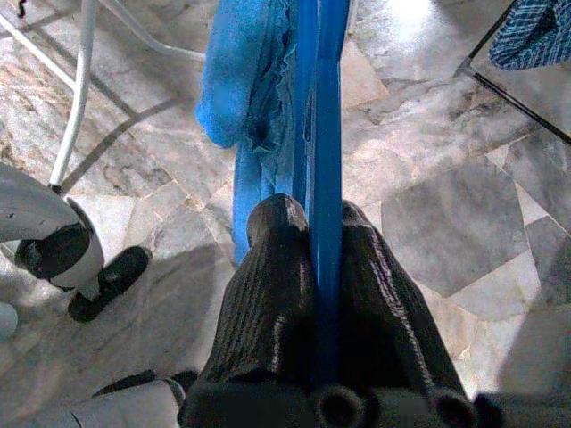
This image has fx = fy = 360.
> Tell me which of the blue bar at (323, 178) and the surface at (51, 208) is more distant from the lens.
surface at (51, 208)
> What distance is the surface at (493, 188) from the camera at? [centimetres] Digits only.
102.3
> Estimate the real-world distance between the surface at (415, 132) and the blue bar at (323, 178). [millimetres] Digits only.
1070
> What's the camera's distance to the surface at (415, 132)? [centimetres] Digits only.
105.0
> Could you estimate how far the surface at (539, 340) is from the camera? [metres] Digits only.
0.888
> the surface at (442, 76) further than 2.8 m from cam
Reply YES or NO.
NO
